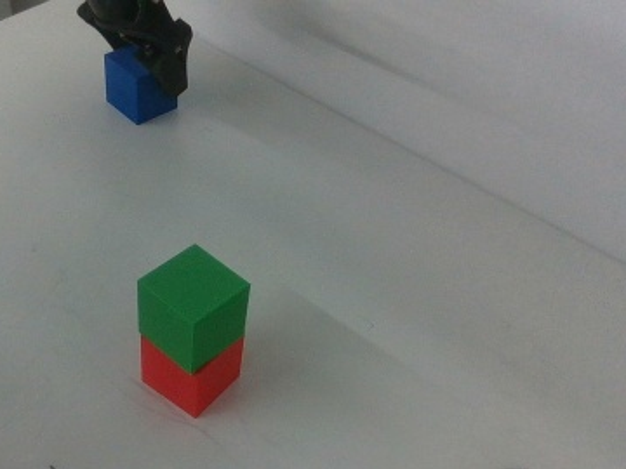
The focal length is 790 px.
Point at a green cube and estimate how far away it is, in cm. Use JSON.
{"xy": [193, 294], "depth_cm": 47.9}
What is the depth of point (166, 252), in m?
0.639
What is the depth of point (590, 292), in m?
0.643
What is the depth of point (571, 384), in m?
0.581
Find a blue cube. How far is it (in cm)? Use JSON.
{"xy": [138, 98], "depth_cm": 73.1}
